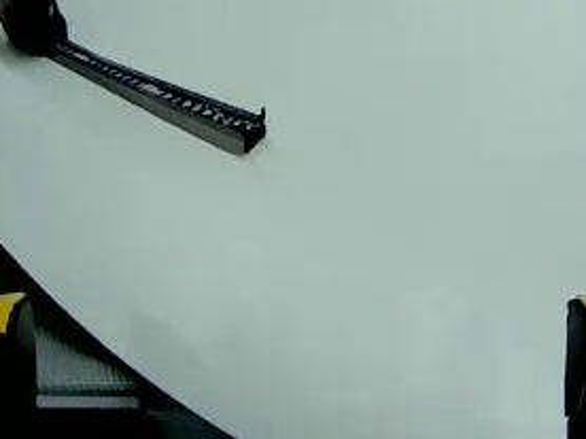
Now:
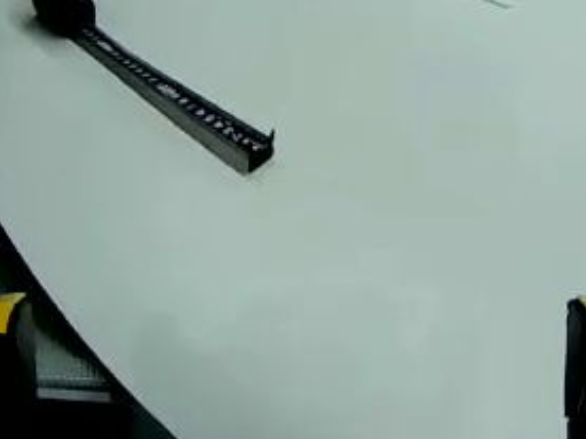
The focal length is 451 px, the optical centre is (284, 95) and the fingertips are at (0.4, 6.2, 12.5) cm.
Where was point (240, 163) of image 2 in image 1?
[233, 145]
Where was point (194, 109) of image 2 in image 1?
[179, 101]
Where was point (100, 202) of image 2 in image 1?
[96, 203]
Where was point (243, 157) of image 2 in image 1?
[236, 140]
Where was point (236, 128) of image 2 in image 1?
[226, 112]
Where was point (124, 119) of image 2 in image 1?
[107, 122]
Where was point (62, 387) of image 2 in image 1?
[84, 393]
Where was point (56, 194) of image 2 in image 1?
[49, 201]
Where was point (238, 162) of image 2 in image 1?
[232, 144]
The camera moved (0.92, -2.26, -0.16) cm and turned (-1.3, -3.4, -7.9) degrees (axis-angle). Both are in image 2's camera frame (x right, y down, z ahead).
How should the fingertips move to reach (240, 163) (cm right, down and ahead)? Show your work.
In image 1: (233, 145)
Lens distortion: small
Without the rotation = (233, 145) rotated by (1.3, 3.4, 7.9) degrees = (254, 129)
Parallax in y = 129 − 163 = -34 px
Pixels from centre = 129 − 95 = 34 px
Depth = (focal length × move down − pixels from centre × move ahead) / parallax = (451 × (-2.26) − 34 × (-0.16)) / (-34) = (-1019.26 − (-5.44)) / (-34) = -1013.82 / (-34) = 29.8 cm
Right of the camera = (x − centre x) × depth / focal length = (240 − 284) × 29.8 / 451 = -2.9 cm
Down from the camera = (y − centre y) × depth / focal length = (163 − 95) × 29.8 / 451 = 4.5 cm
Offset = (right, down, depth) − fingertips = (-2.9, 4.5, 29.8) − (0.4, 6.2, 12.5) = (-3.3, -1.7, 17.3) cm
Between the fingers? no
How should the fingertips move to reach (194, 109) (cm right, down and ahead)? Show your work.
In image 1: (179, 101)
Lens distortion: small
Without the rotation = (179, 101) rotated by (1.3, 3.4, 7.9) degrees = (208, 78)
Parallax in y = 78 − 109 = -31 px
Pixels from centre = 78 − 95 = -17 px
Depth = (focal length × move down − pixels from centre × move ahead) / parallax = (451 × (-2.26) − (-17) × (-0.16)) / (-31) = (-1019.26 − 2.72) / (-31) = -1021.98 / (-31) = 33.0 cm
Right of the camera = (x − centre x) × depth / focal length = (194 − 284) × 33.0 / 451 = -6.6 cm
Down from the camera = (y − centre y) × depth / focal length = (109 − 95) × 33.0 / 451 = 1.0 cm
Offset = (right, down, depth) − fingertips = (-6.6, 1.0, 33.0) − (0.4, 6.2, 12.5) = (-7.0, -5.2, 20.5) cm
Between the fingers? no
